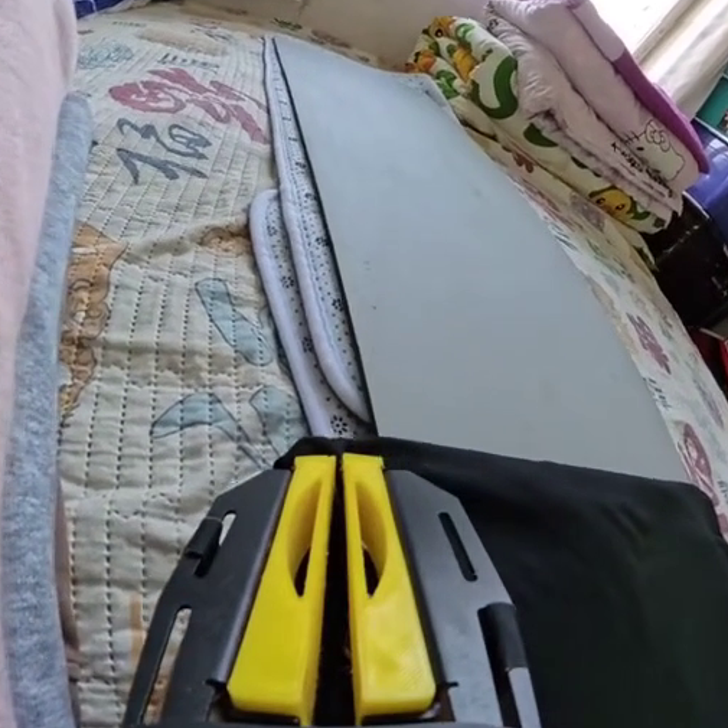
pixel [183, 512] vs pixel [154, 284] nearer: pixel [183, 512]
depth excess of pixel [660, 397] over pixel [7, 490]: 554 millimetres
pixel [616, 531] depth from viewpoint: 260 millimetres
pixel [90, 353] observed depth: 208 millimetres
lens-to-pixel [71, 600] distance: 123 millimetres
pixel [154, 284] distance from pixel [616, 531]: 383 millimetres
